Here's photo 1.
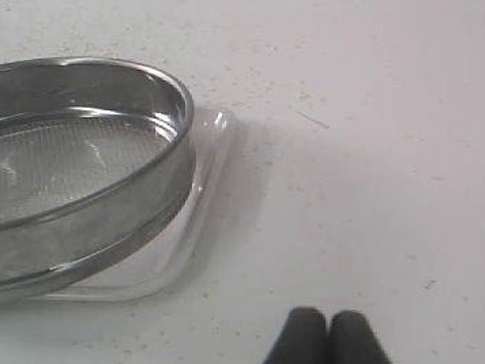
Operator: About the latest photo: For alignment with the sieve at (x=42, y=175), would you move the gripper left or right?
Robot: left
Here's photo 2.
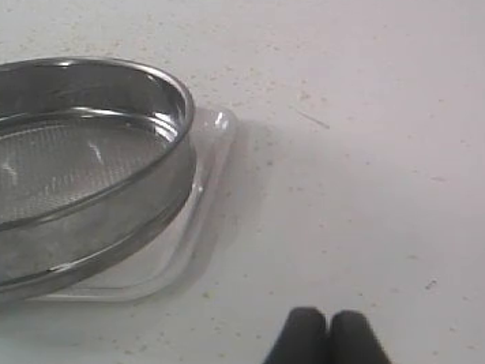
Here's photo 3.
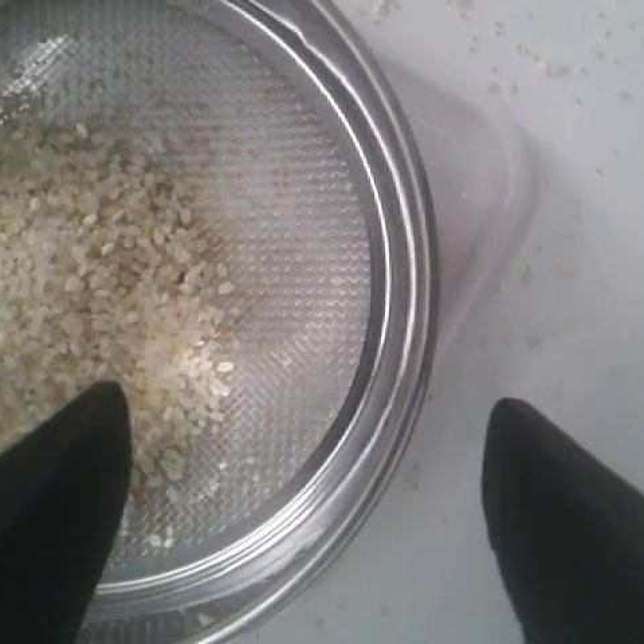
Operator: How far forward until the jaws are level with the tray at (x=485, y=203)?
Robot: 112 mm
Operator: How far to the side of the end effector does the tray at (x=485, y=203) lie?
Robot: right 58 mm
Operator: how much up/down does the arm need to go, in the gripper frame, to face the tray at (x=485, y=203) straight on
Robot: up 24 mm
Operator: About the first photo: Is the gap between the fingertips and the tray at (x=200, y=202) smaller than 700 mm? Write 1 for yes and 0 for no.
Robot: 1
